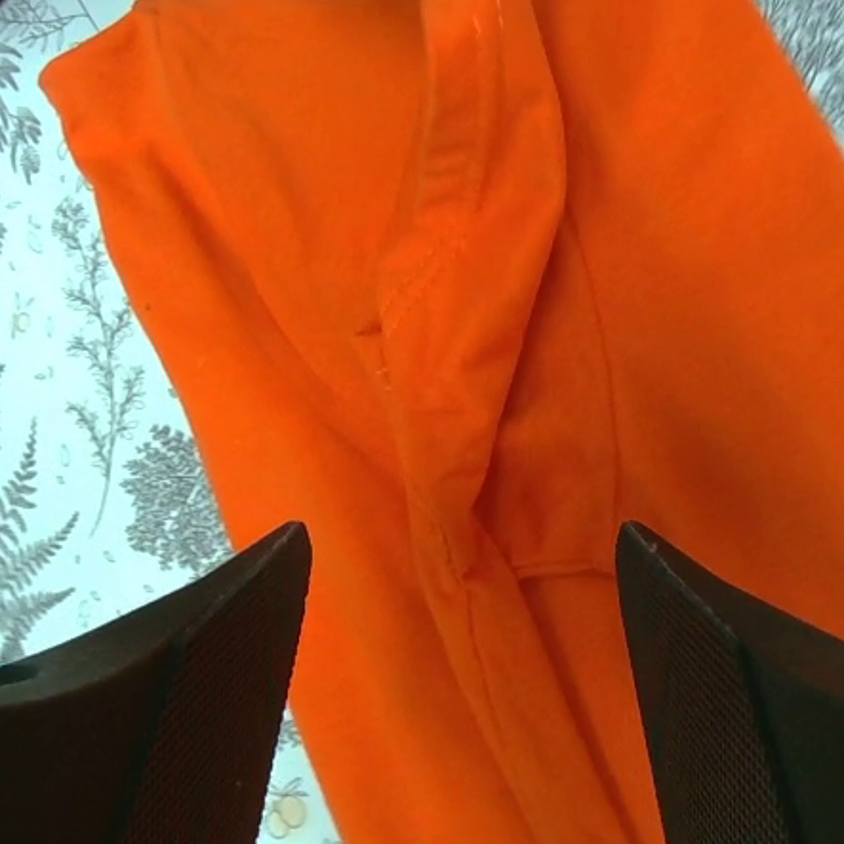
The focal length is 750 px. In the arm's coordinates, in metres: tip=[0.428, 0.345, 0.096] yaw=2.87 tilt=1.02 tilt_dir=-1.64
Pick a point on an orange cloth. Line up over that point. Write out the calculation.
Orange cloth: at (507, 267)
Spot straight below the gripper: (535, 536)
Gap right in the picture: about -0.001 m
Gap up in the picture: about 0.070 m
Picture right, in the arm's axes = (cos(yaw), sin(yaw)) = (cos(2.87), sin(2.87)) = (-0.963, 0.268)
Picture up, in the arm's axes = (-sin(yaw), cos(yaw)) = (-0.268, -0.963)
Move = gap right * picture right + gap up * picture up = -0.001 * (-0.963, 0.268) + 0.070 * (-0.268, -0.963) = (-0.018, -0.068) m
New position = tip + move = (0.428, 0.345) + (-0.018, -0.068) = (0.410, 0.277) m
Distance to move = sqrt((-0.018)^2 + (-0.068)^2) = 0.070 m
Lined up before moving (within 0.02 m)? 0.070 >= 0.02, so no
